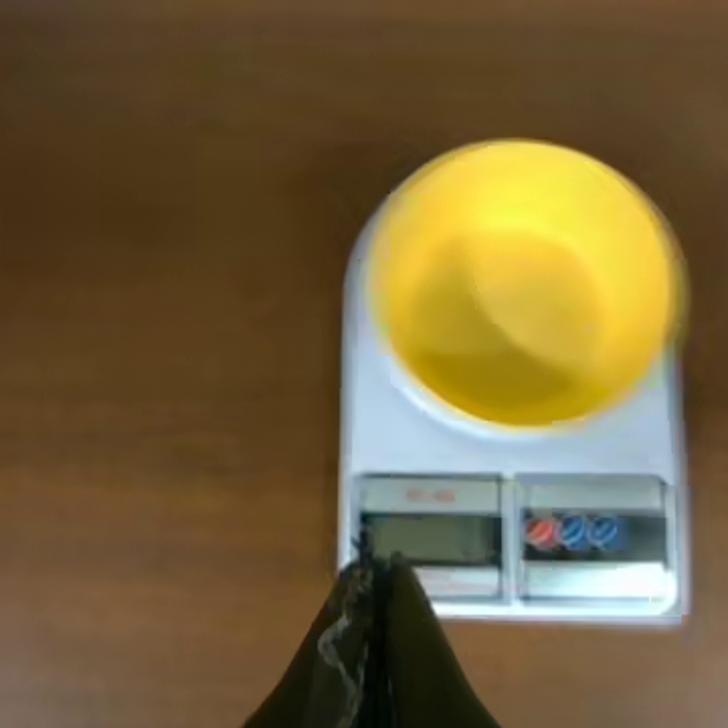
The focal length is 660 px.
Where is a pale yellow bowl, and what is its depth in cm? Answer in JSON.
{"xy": [526, 263], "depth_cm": 29.9}
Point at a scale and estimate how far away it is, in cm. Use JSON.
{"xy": [532, 516], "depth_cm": 29.3}
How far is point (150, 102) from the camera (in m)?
0.378
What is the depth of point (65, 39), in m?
0.391
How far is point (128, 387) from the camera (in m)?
0.334
